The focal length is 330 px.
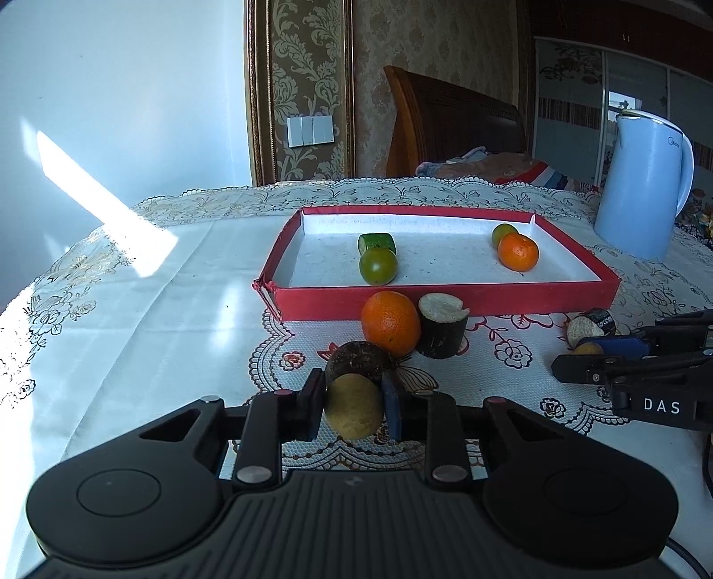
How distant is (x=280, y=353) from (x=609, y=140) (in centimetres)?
399.1

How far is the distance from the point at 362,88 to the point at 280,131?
0.430 m

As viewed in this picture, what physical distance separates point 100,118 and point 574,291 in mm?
920

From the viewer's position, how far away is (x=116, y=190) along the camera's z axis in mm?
635

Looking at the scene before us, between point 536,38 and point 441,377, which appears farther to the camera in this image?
point 536,38

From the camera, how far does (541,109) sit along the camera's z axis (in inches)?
105.84

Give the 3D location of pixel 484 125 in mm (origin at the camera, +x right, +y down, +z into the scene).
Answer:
(770, -995, 1650)

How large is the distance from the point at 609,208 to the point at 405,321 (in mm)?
459

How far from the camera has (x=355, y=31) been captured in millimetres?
909

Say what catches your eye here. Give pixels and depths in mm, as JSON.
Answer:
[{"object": "tan-brown round fruit", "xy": [354, 412], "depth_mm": 127}, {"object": "counter", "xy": [147, 285], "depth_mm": 301}, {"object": "red tray", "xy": [445, 254], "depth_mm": 351}, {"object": "dark stub", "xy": [356, 358], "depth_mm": 168}]

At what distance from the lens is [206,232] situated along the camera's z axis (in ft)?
1.372

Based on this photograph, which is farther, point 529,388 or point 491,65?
point 491,65

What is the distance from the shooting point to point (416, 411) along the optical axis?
99mm

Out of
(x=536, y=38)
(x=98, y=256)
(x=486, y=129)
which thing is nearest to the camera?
(x=98, y=256)

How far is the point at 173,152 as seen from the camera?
698mm

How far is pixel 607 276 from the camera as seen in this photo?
259 millimetres

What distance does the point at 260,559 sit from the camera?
38mm

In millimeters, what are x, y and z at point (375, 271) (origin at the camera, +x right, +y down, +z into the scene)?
(20, -21, 280)
